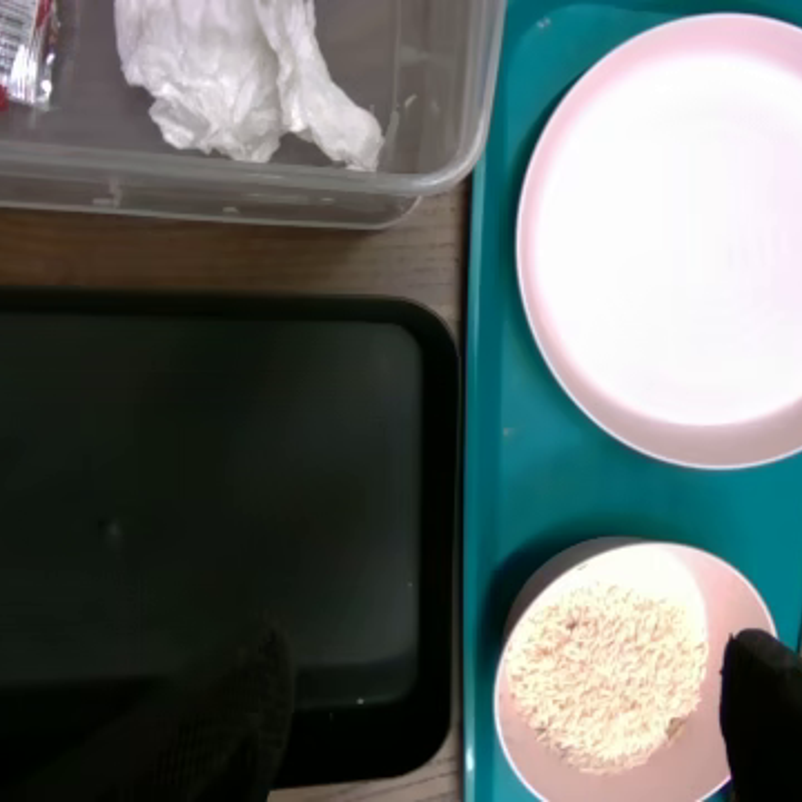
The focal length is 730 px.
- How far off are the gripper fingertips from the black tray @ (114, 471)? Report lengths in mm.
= 245
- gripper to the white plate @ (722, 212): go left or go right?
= right
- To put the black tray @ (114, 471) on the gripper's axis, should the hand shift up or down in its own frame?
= down
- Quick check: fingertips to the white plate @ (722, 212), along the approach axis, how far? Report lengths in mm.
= 252
